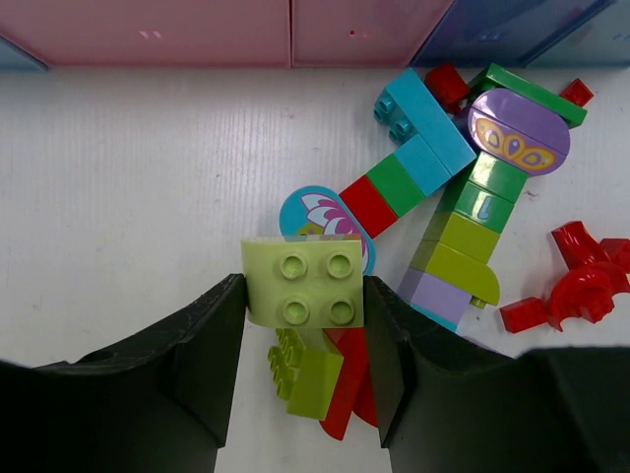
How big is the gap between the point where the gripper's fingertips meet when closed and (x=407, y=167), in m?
0.10

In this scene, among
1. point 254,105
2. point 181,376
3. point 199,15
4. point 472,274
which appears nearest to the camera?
point 181,376

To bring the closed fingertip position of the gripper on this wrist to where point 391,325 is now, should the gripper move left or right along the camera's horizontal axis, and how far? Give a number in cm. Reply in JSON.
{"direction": "right", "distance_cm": 2.4}

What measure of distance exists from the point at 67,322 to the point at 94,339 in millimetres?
20

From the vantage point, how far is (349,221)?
0.21 m

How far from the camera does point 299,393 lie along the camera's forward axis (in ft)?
0.57

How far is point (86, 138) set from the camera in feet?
0.77

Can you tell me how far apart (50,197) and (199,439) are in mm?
212

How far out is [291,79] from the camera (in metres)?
0.24

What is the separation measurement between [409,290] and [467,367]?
0.17m

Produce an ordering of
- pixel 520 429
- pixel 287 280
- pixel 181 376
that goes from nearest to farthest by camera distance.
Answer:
1. pixel 520 429
2. pixel 181 376
3. pixel 287 280

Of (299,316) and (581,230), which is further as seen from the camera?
(581,230)

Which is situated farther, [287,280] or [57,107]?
[57,107]

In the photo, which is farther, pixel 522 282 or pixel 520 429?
pixel 522 282

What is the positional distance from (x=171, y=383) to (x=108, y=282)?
0.633ft

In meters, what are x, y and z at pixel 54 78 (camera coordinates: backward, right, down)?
(-0.232, -0.161, -0.100)

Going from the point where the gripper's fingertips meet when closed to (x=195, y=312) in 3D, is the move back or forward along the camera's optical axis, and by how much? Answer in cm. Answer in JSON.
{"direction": "back", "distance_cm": 4.5}

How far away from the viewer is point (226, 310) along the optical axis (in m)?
0.12

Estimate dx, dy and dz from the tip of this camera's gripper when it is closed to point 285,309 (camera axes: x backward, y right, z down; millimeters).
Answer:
(10, -6, 8)

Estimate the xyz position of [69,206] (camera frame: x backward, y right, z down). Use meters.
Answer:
(-0.234, -0.153, -0.022)

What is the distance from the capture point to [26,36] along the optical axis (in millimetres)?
203

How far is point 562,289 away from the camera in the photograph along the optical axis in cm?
23.3

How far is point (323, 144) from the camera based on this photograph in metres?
0.24

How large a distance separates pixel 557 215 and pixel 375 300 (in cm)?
19.9

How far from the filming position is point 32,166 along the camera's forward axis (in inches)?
9.15

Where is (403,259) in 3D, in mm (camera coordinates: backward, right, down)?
(-247, 55, 11)

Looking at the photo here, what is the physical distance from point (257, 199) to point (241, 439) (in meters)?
0.15
